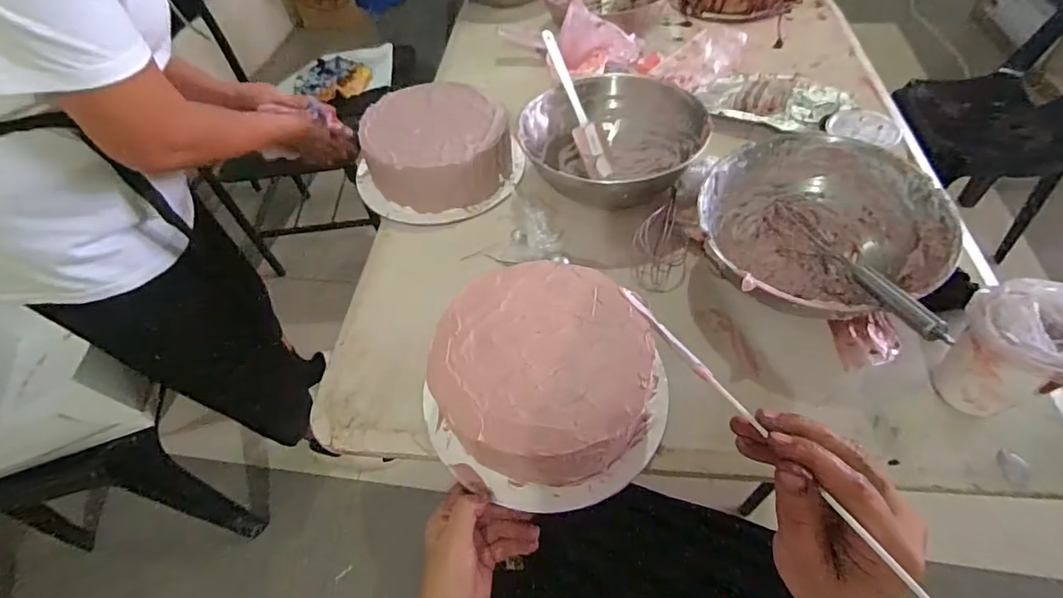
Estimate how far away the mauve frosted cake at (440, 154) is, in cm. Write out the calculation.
Endpoints: (360, 155), (525, 156)
Actual size ≈ 23.5 cm
Apparent size = √((525 - 360)² + (156 - 155)²) = 165 px
Focal length ≈ 500 px
Depth = focal length · actual size / apparent size = 500 · 23.5 / 165 = 71.2 cm
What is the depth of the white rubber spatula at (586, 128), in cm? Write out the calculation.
Endpoints: (547, 29), (601, 180)
Actual size ≈ 22.9 cm
Apparent size = √((601 - 547)² + (180 - 29)²) = 160 px
Depth = focal length · actual size / apparent size = 500 · 22.9 / 160 = 71.6 cm
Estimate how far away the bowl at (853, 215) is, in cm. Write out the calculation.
Endpoints: (698, 221), (960, 221)
Actual size ≈ 29.0 cm
Apparent size = 960 - 698 = 262 px
Depth = focal length · actual size / apparent size = 500 · 29.0 / 262 = 55.3 cm
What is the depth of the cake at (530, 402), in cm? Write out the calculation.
Endpoints: (545, 260), (545, 514)
Actual size ≈ 24.2 cm
Apparent size = 514 - 260 = 254 px
Depth = focal length · actual size / apparent size = 500 · 24.2 / 254 = 47.6 cm
